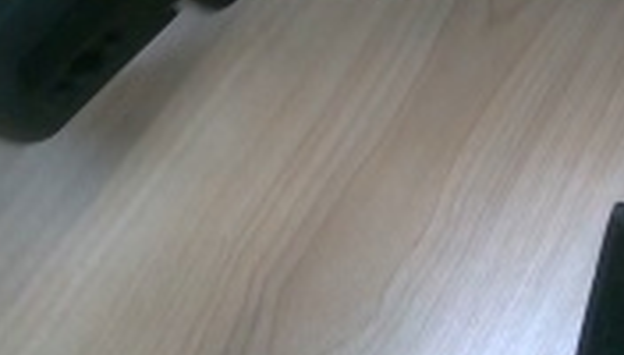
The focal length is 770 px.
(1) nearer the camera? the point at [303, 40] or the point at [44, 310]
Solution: the point at [44, 310]
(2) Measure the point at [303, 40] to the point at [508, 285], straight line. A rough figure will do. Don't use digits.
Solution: eighty-seven millimetres
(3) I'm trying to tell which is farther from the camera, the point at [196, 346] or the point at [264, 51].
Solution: the point at [264, 51]
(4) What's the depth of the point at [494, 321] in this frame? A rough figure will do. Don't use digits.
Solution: two hundred three millimetres
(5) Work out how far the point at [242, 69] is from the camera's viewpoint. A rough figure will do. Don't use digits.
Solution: two hundred twenty millimetres
